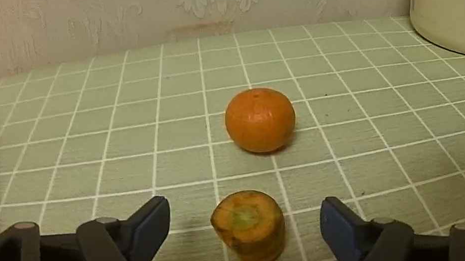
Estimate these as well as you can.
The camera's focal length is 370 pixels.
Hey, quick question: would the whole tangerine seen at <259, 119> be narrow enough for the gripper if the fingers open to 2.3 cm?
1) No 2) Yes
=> 1) No
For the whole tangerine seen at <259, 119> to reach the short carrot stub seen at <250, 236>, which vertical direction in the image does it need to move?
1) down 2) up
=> 1) down
